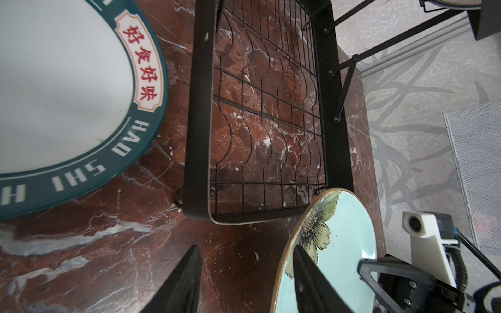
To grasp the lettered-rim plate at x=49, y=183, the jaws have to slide left.
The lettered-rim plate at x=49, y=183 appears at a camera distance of 12 centimeters.
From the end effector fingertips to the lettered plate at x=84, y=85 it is 18 centimeters.
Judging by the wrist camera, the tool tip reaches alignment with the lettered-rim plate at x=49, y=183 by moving up.
